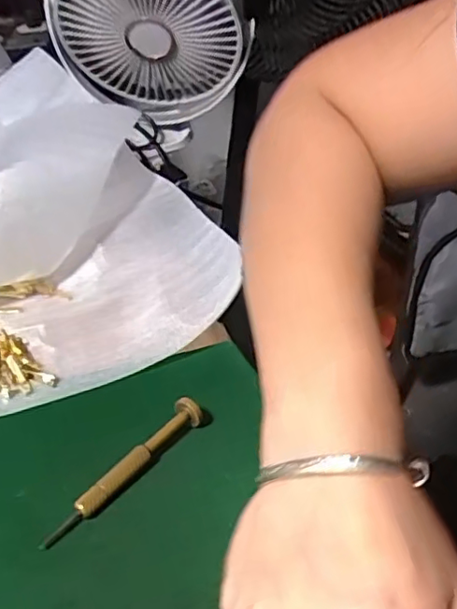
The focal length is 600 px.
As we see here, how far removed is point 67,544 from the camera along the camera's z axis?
247 millimetres

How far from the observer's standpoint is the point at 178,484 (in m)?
0.276

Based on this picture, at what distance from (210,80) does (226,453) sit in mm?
379

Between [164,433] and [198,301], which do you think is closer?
[164,433]

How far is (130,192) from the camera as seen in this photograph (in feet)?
1.377

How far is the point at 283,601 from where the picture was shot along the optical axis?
17.0 cm

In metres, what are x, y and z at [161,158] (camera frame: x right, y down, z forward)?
(-0.058, -0.126, 0.552)

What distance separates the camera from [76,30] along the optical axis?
1.685 feet

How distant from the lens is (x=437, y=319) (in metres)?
1.149

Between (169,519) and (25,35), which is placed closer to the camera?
(169,519)

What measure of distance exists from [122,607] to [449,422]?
4.437 feet

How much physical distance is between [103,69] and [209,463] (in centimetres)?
40.1

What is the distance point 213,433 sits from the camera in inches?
11.86

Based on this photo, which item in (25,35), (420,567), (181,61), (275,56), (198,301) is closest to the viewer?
(420,567)

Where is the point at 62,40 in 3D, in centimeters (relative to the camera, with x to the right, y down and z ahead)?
(-13.3, -21.0, 52.1)

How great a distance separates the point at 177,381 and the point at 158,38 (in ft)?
1.058

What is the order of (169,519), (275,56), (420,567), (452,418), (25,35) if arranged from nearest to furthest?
(420,567)
(169,519)
(25,35)
(275,56)
(452,418)

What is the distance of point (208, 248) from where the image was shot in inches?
14.77

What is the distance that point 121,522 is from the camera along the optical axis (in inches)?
10.15

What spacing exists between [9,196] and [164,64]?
0.814ft

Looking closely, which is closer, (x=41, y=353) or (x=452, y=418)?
(x=41, y=353)

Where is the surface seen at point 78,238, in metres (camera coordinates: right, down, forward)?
(-0.091, -0.039, 0.382)

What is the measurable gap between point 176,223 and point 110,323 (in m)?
0.083
